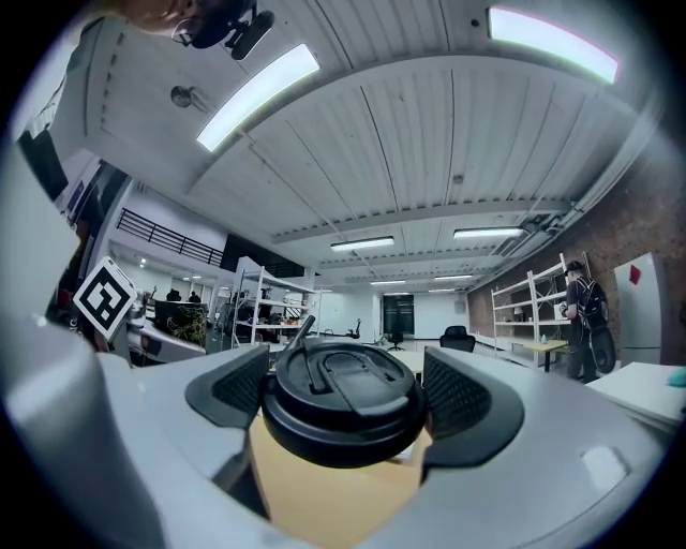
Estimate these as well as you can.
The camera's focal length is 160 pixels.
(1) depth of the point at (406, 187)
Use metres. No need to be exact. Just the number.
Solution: 1.85
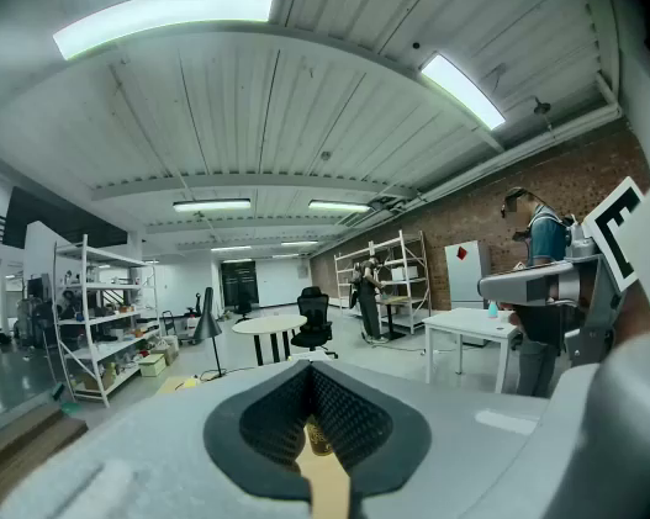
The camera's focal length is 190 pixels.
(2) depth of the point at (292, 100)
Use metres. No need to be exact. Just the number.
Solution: 1.39
